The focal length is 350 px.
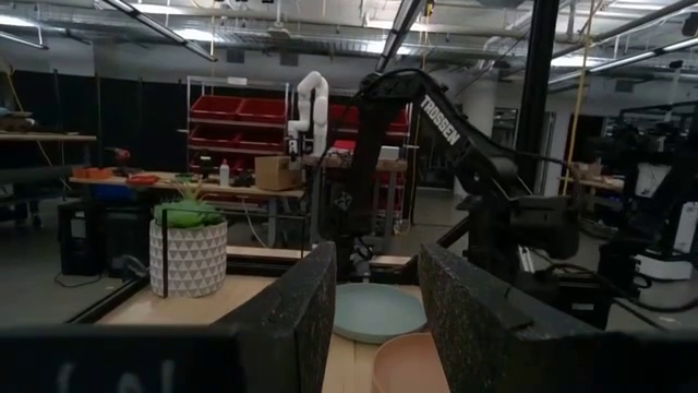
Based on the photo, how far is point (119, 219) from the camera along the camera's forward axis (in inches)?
102.48

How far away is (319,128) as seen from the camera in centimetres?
296.2

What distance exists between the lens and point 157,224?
2.002 ft

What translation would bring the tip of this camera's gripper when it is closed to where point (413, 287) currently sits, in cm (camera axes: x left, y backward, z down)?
(-12.1, -63.6, 16.6)

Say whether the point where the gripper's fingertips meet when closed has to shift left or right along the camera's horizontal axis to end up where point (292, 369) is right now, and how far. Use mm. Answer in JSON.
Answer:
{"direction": "left", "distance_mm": 20}

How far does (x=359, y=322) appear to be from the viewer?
585mm

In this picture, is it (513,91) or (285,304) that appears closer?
(285,304)

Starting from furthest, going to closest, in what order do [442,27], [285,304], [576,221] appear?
[442,27]
[576,221]
[285,304]

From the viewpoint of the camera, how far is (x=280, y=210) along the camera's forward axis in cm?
309.6

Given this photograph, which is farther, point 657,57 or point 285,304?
point 657,57

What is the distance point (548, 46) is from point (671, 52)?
5542 millimetres

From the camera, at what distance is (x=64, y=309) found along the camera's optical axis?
215.3 centimetres

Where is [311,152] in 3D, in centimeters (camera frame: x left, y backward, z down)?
(33.8, -296.0, -39.9)

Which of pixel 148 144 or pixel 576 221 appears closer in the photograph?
pixel 576 221

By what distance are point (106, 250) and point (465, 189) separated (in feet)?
9.92

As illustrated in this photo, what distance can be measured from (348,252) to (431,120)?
329 mm

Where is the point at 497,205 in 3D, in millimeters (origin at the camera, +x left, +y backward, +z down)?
(-193, -466, 8)

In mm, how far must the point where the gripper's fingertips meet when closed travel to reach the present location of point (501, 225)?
408

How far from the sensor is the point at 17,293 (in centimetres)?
230.1

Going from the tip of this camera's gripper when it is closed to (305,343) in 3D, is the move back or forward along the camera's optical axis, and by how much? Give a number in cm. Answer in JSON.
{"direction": "back", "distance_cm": 4.5}

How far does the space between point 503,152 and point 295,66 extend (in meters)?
4.86

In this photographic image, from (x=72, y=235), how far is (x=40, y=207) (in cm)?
157.0

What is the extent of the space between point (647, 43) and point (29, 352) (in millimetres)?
6107

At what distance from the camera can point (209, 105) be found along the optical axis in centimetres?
377.0

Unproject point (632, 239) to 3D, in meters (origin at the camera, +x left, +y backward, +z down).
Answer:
(-0.578, -0.720, 0.082)

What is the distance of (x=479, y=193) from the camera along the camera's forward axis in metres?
0.48

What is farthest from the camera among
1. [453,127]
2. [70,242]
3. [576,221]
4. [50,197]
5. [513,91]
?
[513,91]
